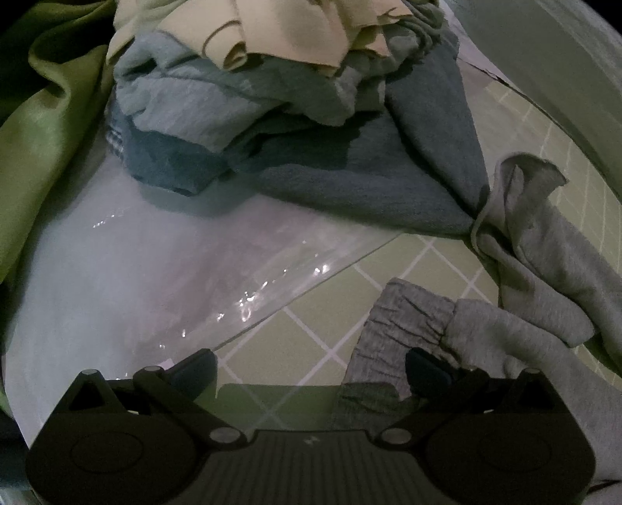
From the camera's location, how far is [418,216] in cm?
17.6

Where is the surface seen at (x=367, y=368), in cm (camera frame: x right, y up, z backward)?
(3.2, -4.9, -14.9)

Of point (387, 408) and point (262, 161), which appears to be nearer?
point (387, 408)

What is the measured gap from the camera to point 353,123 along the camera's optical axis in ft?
0.573

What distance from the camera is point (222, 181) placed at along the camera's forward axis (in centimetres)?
18.9

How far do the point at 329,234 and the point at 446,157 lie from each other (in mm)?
105

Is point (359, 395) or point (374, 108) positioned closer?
point (359, 395)

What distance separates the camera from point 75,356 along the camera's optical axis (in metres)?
0.143

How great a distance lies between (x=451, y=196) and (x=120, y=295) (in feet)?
0.775

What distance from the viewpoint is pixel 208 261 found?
169mm

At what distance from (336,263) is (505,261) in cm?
11.3

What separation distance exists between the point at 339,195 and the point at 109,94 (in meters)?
0.245

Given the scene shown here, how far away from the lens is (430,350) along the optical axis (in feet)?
0.497

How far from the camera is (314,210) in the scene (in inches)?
7.17

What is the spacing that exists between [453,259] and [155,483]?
192 millimetres

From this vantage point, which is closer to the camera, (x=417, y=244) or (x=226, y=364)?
(x=226, y=364)

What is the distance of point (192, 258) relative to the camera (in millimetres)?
169

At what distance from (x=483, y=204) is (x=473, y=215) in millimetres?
13

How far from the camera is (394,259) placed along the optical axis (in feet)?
0.568

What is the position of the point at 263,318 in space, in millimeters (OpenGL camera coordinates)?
(-26, -22, -159)

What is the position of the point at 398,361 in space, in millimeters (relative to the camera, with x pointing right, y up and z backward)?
(49, -46, -149)
